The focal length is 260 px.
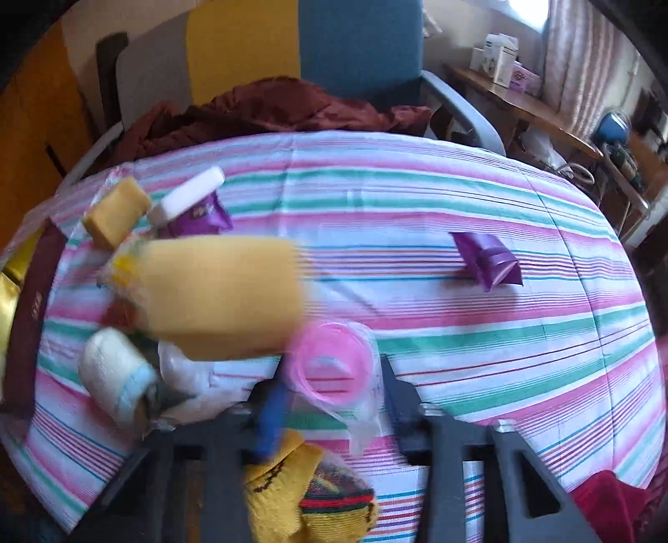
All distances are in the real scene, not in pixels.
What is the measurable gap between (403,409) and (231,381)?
11.7 centimetres

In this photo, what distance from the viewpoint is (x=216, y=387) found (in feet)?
0.485

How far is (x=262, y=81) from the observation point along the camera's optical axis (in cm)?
36.3

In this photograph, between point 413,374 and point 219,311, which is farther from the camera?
point 413,374

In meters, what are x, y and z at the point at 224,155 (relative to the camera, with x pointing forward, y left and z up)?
(0.278, 0.140, 0.178)

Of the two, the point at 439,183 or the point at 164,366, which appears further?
the point at 439,183

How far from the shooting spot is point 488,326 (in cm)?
16.6

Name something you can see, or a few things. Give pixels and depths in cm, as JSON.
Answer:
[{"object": "purple packet", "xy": [486, 259], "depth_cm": 16.0}]

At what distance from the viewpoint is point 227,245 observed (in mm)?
94

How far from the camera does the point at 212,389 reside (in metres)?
0.144

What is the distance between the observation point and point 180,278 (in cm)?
8.2

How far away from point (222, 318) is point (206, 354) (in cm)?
2.5

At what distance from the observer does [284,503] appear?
0.077 metres

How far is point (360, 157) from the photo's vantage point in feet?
0.861

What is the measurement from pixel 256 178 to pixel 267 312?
0.688 ft

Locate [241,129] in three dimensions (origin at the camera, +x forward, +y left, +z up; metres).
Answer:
(0.332, 0.147, 0.260)

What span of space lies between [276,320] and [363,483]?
0.264 feet

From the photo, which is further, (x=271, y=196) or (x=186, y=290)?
(x=271, y=196)
